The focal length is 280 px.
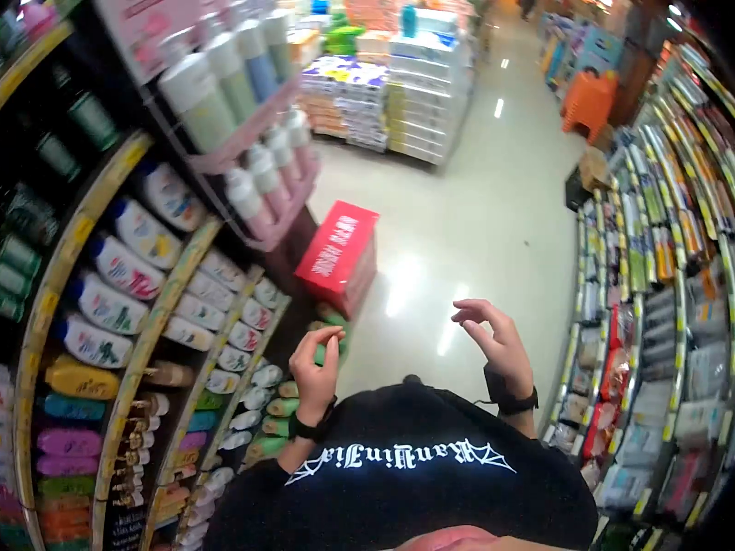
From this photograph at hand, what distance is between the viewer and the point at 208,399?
840 mm

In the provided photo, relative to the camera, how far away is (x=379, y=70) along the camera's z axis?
139.7 centimetres

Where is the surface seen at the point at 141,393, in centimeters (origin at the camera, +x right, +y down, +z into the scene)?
(-62.8, 33.6, 55.0)

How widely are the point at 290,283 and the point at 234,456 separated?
3.232 ft

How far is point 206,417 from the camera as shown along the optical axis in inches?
33.89

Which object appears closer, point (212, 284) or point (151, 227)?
point (151, 227)

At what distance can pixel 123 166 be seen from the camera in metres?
0.287

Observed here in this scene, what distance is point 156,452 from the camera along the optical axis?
574 mm

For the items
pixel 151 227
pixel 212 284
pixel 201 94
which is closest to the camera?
pixel 201 94

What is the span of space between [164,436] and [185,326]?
1.361 feet

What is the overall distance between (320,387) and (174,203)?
1.499 feet

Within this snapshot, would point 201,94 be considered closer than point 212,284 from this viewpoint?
Yes

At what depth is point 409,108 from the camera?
4.809 feet

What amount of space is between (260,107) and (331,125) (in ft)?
4.844

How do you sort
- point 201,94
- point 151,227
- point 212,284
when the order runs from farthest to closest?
point 212,284 > point 151,227 > point 201,94

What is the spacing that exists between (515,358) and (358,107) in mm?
1706

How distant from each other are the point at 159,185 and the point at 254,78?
10.83 inches

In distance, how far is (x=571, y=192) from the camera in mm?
1635

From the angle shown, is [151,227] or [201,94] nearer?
[201,94]

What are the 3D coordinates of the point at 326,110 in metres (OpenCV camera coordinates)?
(-0.252, -1.101, 1.627)

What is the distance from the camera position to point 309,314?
124.4cm

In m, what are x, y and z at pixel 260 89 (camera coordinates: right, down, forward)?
(-0.196, -0.356, 0.423)

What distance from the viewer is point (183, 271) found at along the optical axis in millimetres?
530
